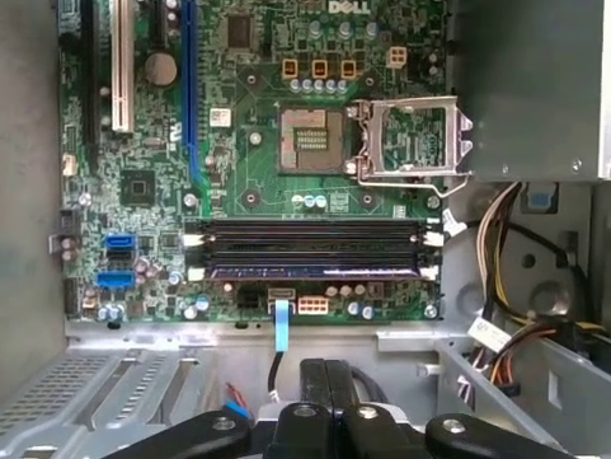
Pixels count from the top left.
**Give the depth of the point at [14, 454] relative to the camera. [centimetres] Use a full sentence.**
Along the camera's viewing axis, the point at [14, 454] is 19.7 cm out.

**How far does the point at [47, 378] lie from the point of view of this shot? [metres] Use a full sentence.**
Relative to the camera, the point at [47, 378] sits at a depth of 0.279 m.

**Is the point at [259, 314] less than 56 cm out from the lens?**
Yes

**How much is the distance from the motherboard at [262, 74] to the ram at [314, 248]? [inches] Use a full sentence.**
A string stretched from the motherboard at [262, 74] to the ram at [314, 248] would measure 4.6 in.

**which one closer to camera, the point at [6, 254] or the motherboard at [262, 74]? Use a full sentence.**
From the camera's viewpoint, the closer of the point at [6, 254] and the motherboard at [262, 74] is the point at [6, 254].

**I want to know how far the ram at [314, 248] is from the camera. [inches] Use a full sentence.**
In camera coordinates, the ram at [314, 248] has a depth of 12.7 in.

